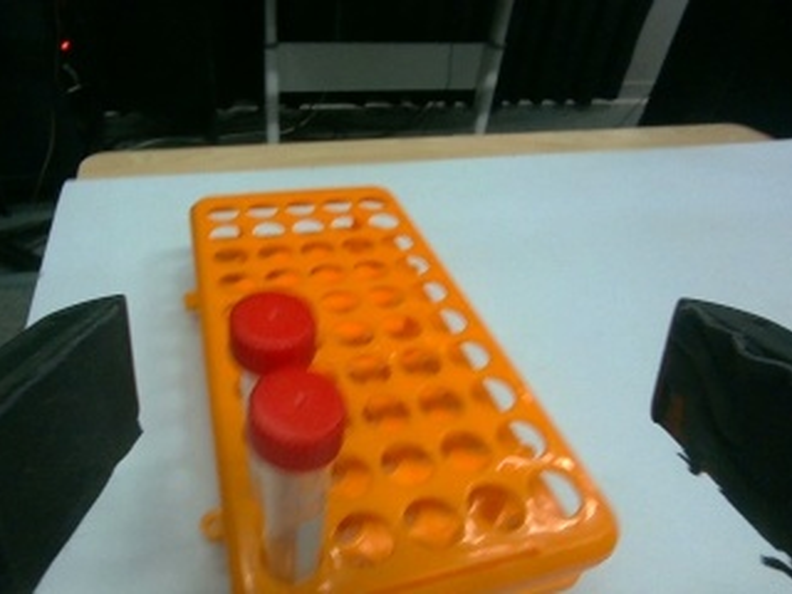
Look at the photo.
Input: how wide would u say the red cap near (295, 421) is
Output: Probably around 0.018 m.
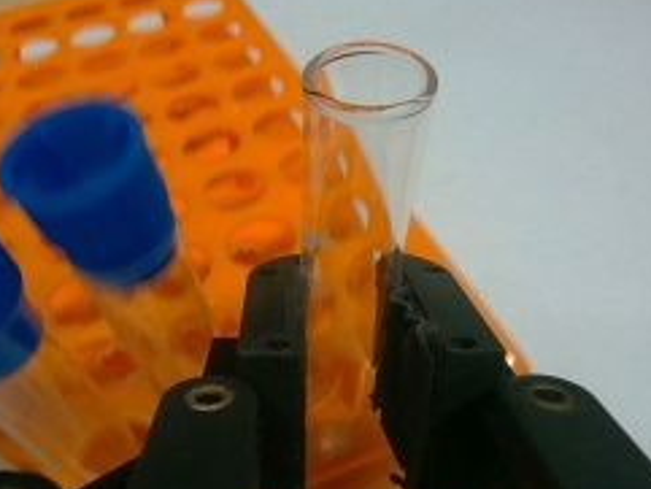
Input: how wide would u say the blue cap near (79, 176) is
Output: Probably around 0.015 m.
